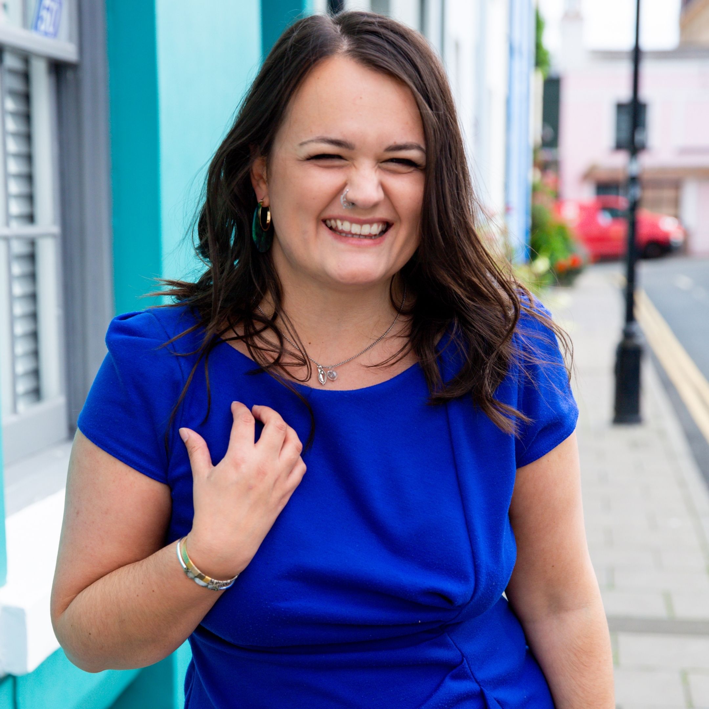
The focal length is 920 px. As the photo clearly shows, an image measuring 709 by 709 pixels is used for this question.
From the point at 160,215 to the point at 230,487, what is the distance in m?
1.33

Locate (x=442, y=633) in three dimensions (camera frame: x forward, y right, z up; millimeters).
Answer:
(1551, 149, -472)

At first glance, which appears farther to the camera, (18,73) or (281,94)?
(18,73)

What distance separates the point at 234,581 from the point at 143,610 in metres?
0.14

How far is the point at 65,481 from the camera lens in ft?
7.84

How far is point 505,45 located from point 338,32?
486 inches

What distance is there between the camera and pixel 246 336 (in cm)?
161

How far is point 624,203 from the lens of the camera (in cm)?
3117

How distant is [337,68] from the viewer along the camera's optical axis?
1.49 m

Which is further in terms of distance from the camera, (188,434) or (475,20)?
(475,20)

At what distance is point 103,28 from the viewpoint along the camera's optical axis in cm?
252

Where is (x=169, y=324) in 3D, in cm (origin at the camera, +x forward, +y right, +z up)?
(157, -32, 5)

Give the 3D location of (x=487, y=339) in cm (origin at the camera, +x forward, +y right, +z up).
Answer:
(167, 24, 3)

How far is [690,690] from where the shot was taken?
143 inches

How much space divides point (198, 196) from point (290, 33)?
3.84 ft

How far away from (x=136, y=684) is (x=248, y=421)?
1441mm

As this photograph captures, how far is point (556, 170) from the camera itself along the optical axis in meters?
32.8

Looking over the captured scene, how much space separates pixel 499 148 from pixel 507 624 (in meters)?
11.5

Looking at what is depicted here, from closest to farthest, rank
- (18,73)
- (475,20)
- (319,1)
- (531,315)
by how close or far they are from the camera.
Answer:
(531,315), (18,73), (319,1), (475,20)

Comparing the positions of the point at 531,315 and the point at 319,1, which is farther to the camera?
the point at 319,1

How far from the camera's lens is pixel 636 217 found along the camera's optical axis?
26.5ft

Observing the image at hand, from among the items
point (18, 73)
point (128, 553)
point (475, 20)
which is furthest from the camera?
point (475, 20)

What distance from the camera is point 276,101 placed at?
1532mm
